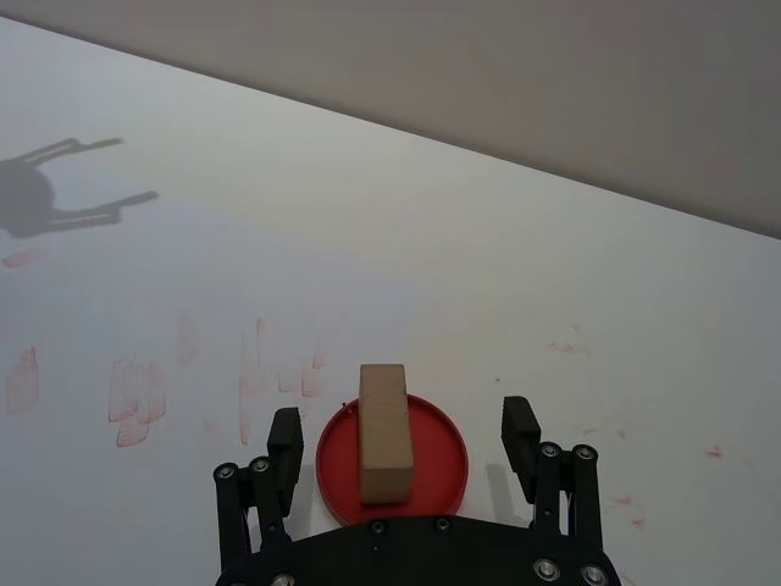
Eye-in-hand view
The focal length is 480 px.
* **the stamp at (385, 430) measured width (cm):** 1.9
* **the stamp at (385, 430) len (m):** 0.054
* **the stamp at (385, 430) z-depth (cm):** 17.8
